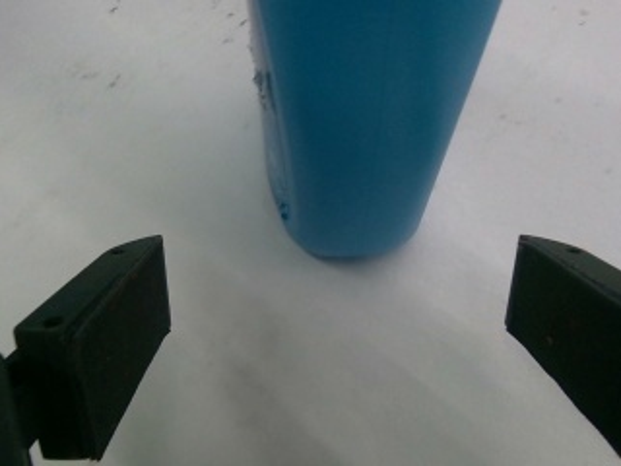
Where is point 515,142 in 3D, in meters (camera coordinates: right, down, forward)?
(0.074, -0.033, 0.155)

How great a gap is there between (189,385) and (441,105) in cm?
9.7

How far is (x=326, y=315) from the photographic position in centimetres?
12.6

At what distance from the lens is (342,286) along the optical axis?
0.429 ft

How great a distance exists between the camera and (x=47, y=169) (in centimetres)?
15.6

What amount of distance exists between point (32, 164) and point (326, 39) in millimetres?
142

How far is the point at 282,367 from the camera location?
120mm

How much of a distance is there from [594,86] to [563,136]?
1.22 inches

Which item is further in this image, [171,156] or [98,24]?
[98,24]

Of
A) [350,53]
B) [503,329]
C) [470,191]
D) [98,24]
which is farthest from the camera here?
[98,24]

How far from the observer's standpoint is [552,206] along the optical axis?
0.142 meters

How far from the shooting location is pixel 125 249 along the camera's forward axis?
0.087m

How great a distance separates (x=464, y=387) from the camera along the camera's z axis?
116mm

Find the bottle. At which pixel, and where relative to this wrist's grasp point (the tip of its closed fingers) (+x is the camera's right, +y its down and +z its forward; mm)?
(365,117), offset (4, -28, -34)

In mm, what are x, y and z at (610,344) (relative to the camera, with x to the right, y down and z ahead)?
(49, 18, 70)

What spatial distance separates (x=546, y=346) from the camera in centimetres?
8.6

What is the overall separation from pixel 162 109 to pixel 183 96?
1.1 cm

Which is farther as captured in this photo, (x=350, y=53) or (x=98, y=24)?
(x=98, y=24)
